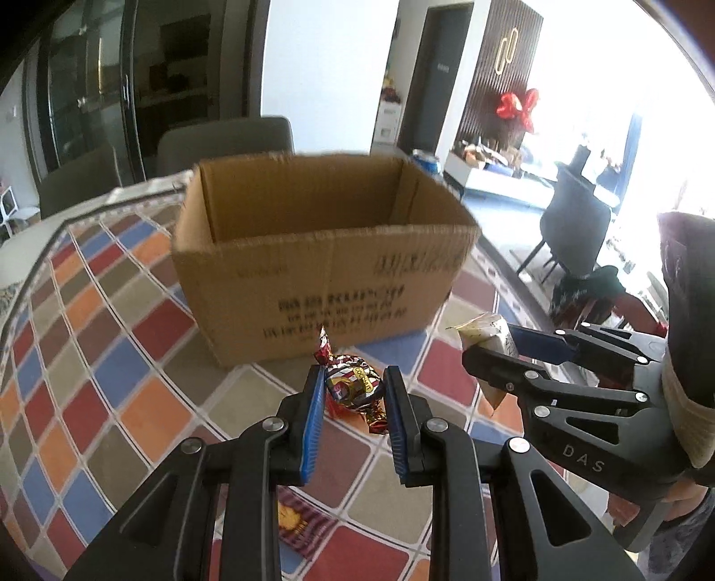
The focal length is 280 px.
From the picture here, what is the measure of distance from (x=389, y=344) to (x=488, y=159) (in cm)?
236.9

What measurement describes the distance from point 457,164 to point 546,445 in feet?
8.34

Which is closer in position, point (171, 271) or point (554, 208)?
point (171, 271)

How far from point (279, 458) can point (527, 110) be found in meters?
3.02

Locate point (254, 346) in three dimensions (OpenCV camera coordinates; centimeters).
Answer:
(-8.8, 3.7, 22.9)

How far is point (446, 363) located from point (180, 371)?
286 mm

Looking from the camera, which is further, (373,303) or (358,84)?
(358,84)

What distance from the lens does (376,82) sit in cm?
105.3

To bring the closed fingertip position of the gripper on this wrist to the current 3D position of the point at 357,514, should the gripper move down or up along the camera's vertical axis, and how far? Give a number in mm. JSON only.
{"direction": "down", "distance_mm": 138}

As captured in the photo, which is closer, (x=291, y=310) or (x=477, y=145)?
(x=291, y=310)

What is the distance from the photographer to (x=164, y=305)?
0.28 m

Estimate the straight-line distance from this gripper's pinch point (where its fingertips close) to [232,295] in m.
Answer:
0.10

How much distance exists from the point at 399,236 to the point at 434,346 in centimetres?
16.8

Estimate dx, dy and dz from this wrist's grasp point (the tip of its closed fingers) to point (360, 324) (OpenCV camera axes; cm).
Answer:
(0.6, -1.6, 12.1)

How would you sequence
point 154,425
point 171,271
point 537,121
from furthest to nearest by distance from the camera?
point 537,121 > point 171,271 > point 154,425

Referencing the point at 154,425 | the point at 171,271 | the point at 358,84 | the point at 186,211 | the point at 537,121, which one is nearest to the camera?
the point at 186,211

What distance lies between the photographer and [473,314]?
34.5cm

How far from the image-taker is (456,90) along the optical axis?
1.86 meters

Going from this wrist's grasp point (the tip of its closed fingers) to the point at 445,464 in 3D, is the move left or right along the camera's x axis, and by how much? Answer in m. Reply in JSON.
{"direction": "right", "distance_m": 0.024}

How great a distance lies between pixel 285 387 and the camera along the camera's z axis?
246 mm

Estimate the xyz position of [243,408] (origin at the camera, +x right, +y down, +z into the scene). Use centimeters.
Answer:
(-10.2, 9.6, 22.5)

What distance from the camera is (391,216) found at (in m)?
0.34

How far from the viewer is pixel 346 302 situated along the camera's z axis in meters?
0.22

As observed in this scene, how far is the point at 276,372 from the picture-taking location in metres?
0.26

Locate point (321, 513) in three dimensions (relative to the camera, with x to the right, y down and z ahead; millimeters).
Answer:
(-26, 166, 170)

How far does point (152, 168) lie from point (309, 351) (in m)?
3.05

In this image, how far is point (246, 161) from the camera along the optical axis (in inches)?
9.07
